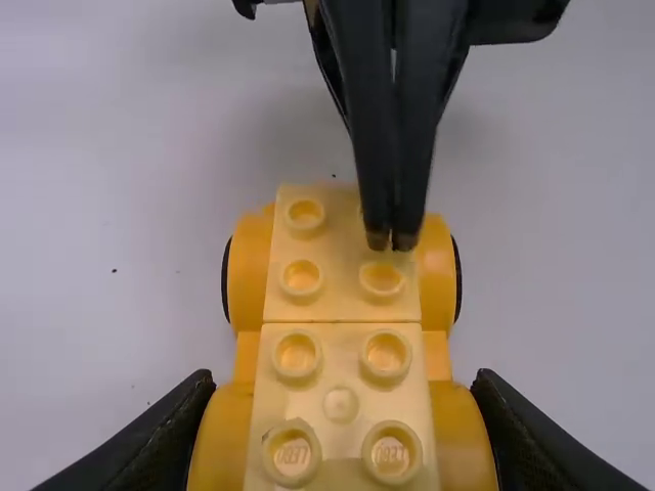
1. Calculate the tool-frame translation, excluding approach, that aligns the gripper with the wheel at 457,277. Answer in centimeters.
Right: 2.9 cm / up: 2.3 cm.
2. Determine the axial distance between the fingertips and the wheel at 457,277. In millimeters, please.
15 mm.
